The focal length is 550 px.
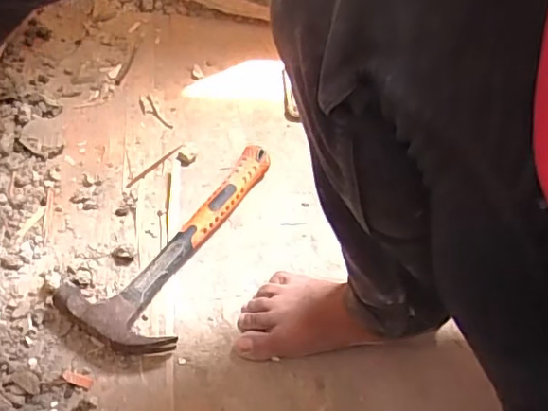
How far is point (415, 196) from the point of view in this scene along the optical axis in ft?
1.230

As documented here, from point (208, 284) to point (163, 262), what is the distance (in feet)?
0.194

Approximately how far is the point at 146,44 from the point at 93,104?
0.476ft

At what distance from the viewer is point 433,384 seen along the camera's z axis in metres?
0.587

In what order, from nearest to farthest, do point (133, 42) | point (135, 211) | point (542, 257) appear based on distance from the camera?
1. point (542, 257)
2. point (135, 211)
3. point (133, 42)

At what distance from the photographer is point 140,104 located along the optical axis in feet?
2.410

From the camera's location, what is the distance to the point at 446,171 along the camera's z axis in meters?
0.333

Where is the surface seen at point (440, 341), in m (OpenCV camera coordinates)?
(0.171, 0.150, 0.624)

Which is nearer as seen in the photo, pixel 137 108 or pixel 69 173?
pixel 69 173

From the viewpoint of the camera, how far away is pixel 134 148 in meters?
0.688

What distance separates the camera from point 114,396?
0.502 metres

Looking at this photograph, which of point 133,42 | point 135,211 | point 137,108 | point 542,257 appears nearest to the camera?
point 542,257

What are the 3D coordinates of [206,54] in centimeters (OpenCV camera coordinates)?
(-10.5, -21.4, 81.8)

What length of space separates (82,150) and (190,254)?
0.205 m

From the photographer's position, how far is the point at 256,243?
64.8 centimetres

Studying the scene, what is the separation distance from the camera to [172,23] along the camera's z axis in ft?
2.778

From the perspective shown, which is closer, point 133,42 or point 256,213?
point 256,213

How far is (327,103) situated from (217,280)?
35.2 cm

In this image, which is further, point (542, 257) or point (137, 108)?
point (137, 108)

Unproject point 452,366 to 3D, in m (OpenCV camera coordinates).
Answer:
(0.179, 0.171, 0.604)

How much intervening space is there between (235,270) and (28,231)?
24.0cm

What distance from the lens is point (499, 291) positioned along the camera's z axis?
0.385 meters

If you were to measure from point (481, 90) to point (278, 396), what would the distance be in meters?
0.363
